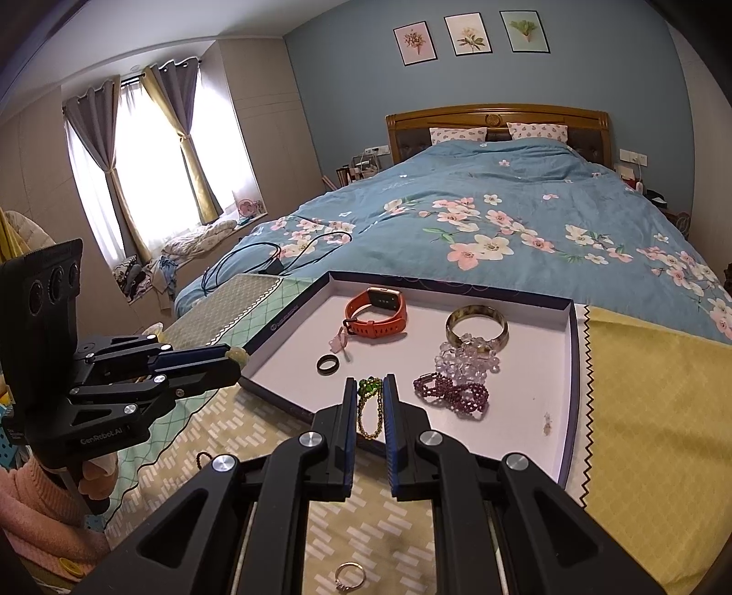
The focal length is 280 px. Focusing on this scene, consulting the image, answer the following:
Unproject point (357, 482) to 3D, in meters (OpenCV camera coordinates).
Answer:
(-0.007, 0.115, 0.171)

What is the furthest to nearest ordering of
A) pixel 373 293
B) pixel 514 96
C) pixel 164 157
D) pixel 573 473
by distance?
pixel 164 157
pixel 514 96
pixel 373 293
pixel 573 473

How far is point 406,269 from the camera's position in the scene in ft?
1.73

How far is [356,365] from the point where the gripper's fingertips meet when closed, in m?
0.13

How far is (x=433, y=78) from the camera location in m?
1.58

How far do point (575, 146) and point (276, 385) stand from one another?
2174 mm

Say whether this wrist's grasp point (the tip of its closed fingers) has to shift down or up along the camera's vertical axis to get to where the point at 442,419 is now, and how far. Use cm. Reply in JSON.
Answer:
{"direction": "down", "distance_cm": 4.0}

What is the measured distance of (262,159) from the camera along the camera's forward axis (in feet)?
7.00

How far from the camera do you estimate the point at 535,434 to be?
0.534ft

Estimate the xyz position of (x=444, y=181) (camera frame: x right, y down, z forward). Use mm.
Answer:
(290, -515, 949)

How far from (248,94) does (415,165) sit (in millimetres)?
1766

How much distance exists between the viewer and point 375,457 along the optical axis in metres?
0.18

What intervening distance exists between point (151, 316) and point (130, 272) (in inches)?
14.62

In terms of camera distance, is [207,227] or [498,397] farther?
[207,227]

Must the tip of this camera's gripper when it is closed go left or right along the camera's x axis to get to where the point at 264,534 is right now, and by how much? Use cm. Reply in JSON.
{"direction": "left", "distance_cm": 2.3}

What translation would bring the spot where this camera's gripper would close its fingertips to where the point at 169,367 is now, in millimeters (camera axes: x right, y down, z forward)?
(-119, -6, 6)

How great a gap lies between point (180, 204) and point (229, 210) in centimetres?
52.9

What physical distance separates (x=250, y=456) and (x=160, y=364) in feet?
0.36

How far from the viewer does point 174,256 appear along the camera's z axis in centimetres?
179.4

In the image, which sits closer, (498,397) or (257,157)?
(498,397)

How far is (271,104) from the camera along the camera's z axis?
2002 millimetres

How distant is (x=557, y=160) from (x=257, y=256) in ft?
5.34

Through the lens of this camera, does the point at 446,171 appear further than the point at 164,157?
No

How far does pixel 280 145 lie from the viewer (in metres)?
2.24

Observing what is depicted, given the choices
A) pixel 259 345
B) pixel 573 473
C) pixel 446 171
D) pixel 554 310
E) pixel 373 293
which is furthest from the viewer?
pixel 446 171

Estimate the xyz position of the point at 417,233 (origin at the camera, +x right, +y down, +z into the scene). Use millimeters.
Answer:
(107, -182, 589)

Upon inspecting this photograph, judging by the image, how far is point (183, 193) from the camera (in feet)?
6.38
